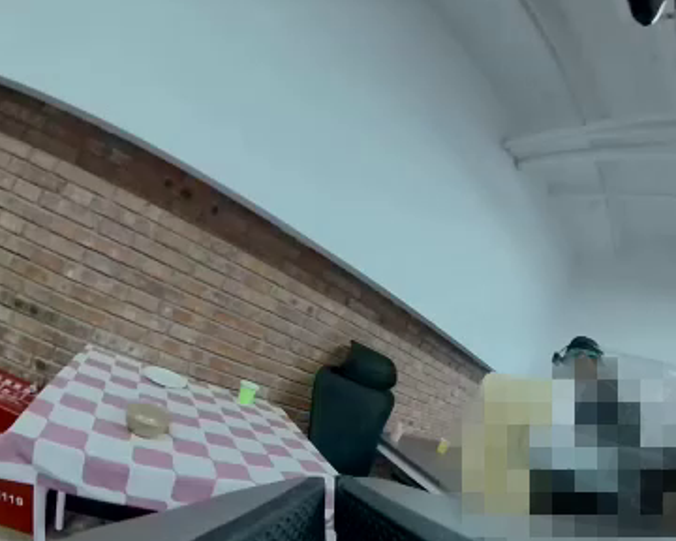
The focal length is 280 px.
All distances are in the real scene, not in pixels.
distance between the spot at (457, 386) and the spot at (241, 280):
1.81 m
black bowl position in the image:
can't see any black bowl
